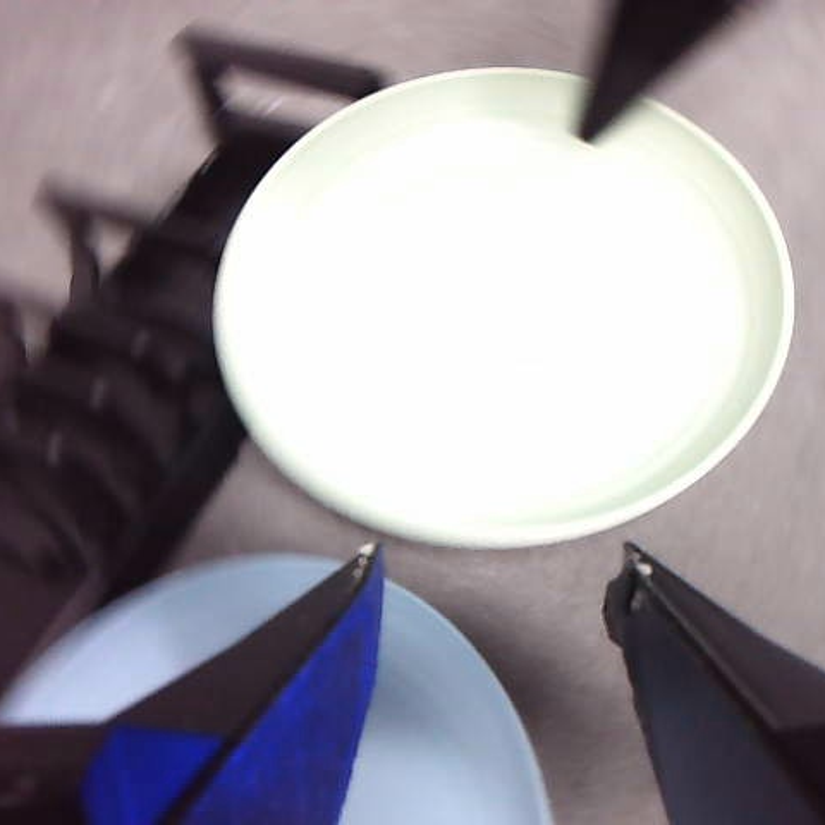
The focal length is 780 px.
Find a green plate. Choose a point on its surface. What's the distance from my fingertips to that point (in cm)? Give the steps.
Where the fingertips would meet: at (500, 571), depth ~ 13.3 cm
Green plate: at (506, 301), depth ~ 31.4 cm
Ahead = object depth - fingertip depth = 31.4 - 13.3 = 18.1 cm
Right of the fingertips ~ 0.2 cm
Down from the fingertips ~ -7.2 cm
Distance = sqrt(ahead**2 + right**2 + down**2) = sqrt(18.1**2 + 0.2**2 + (-7.2)**2) = 19.5 cm
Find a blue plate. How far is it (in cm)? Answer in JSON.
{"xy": [437, 731], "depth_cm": 27.0}
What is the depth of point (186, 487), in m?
0.318
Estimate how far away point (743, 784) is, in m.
0.082
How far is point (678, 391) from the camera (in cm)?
29.9
